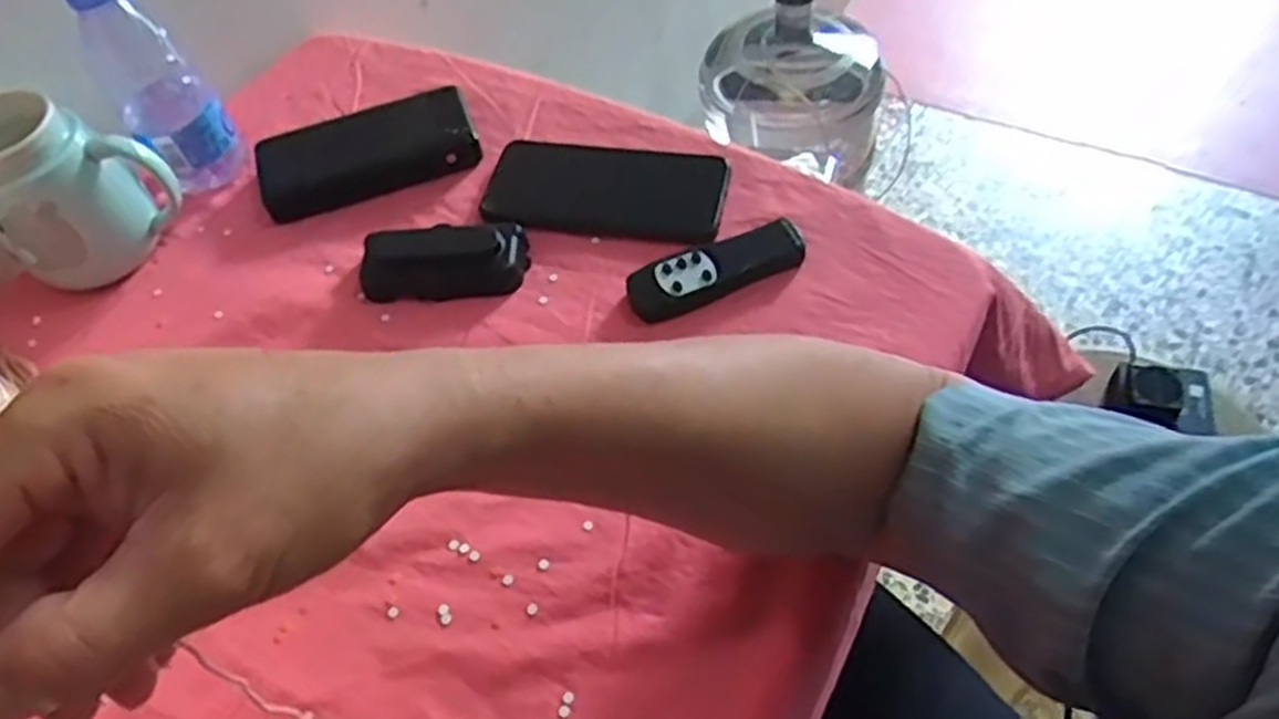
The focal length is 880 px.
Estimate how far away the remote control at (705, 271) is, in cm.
55.5
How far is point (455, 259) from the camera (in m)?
0.563
